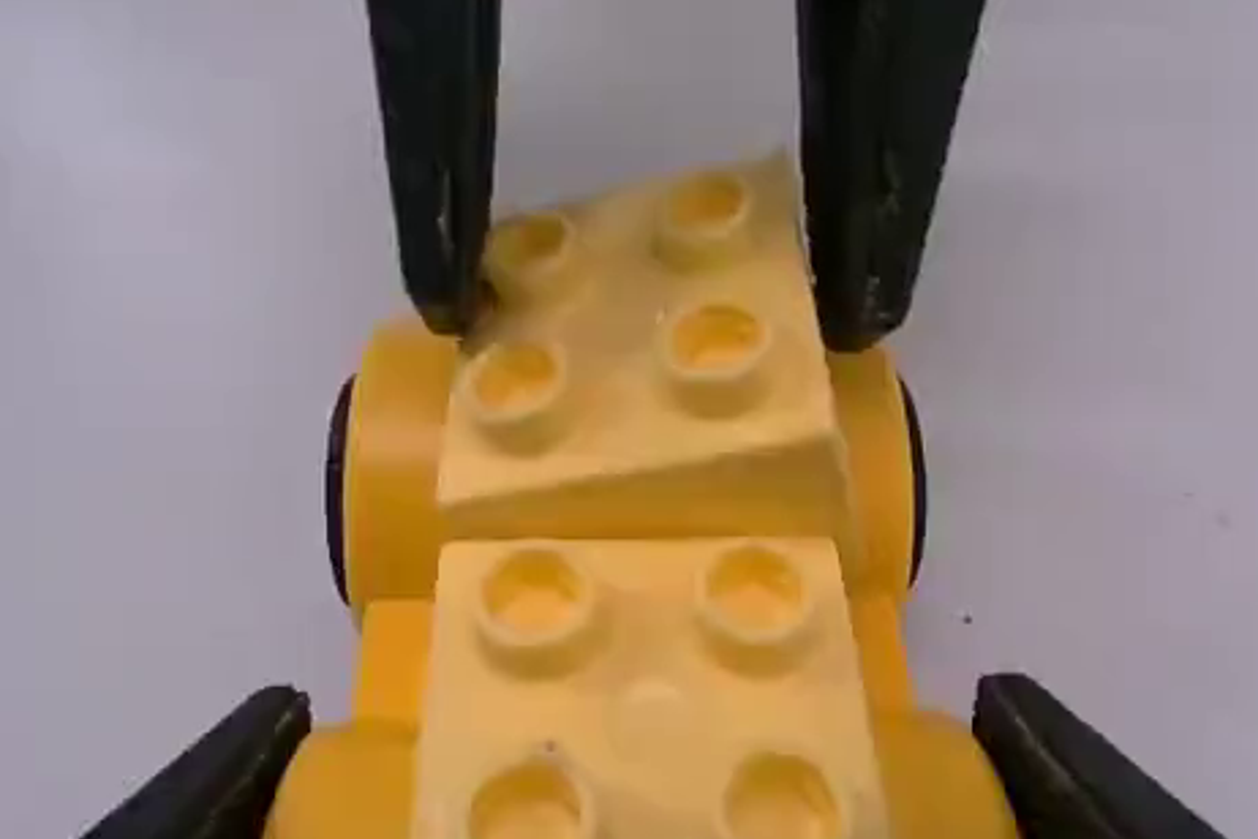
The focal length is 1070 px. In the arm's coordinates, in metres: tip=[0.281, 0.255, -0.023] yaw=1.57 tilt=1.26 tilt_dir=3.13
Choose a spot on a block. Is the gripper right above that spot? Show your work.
Block: at (646, 745)
Going straight down, the gripper lands at: (656, 744)
Gap right in the image ≈ -0.001 m
Gap up in the image ≈ -0.010 m
Image right, in the arm's axes = (cos(yaw), sin(yaw)) = (cos(1.57), sin(1.57)) = (0.001, 1.000)
Image up, in the arm's axes = (-sin(yaw), cos(yaw)) = (-1.000, 0.001)
Move = gap right × image right + gap up × image up = -0.001 × (0.001, 1.000) + (-0.010) × (-1.000, 0.001) = (0.010, -0.001) m
New position = tip + move = (0.281, 0.255) + (0.010, -0.001) = (0.291, 0.254) m
Length of the move = √(0.010² + (-0.001)²) = 0.010 m
Lined up (within 0.02 m)? 0.010 < 0.02, so yes
